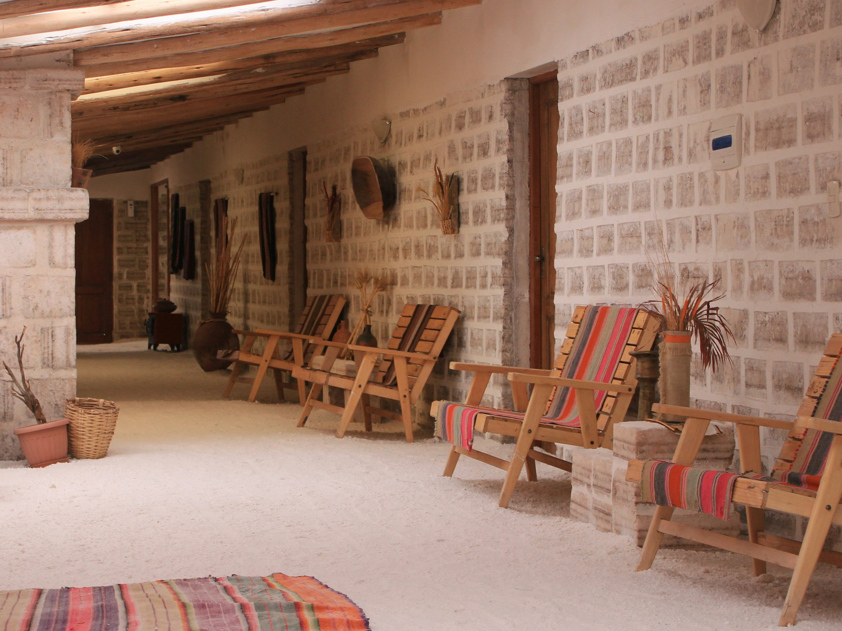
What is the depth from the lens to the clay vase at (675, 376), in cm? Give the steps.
Edges: (675, 330), (673, 421)
Physical size across the line of sight ≈ 34.1 cm
Size in the image = √((675 − 673)² + (421 − 330)²) = 91 px
Focal length ≈ 1010 px
Distance = focal length × physical size ÷ size in the image = 1010 × 34.1 ÷ 91 = 378.5 cm
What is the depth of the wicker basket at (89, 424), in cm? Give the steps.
Edges: (92, 398), (92, 458)
Physical size across the line of sight ≈ 33.1 cm
Size in the image = 458 − 398 = 60 px
Distance = focal length × physical size ÷ size in the image = 1010 × 33.1 ÷ 60 = 557.2 cm
